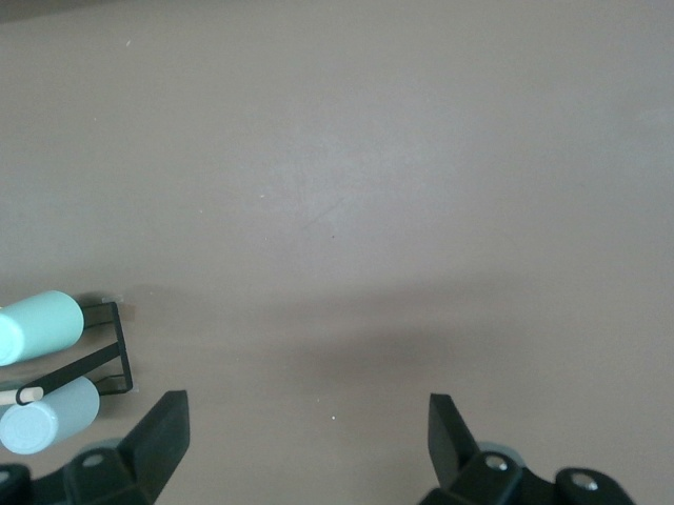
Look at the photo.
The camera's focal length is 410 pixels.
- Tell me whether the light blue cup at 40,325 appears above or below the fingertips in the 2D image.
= above
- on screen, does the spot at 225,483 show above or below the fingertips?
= below
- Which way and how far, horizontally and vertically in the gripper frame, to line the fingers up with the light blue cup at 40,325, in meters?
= 0.317 left / 0.052 down
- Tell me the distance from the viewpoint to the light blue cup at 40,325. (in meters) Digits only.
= 0.446
